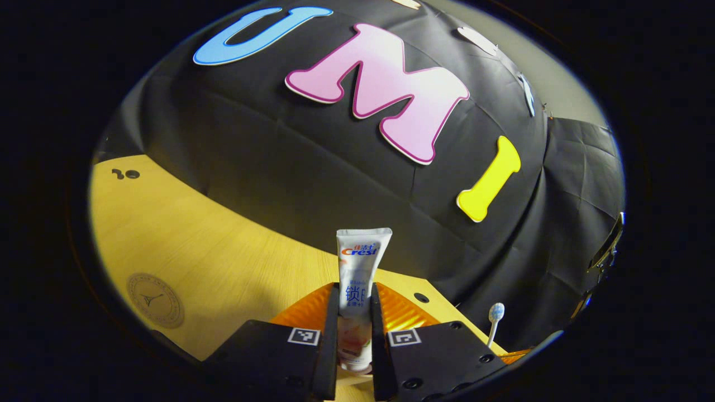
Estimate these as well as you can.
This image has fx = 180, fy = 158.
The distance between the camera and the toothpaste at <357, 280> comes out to 11.9 cm.
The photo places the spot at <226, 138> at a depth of 26.8 cm.
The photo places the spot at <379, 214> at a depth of 40.4 cm.
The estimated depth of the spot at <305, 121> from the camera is 29.0 cm.
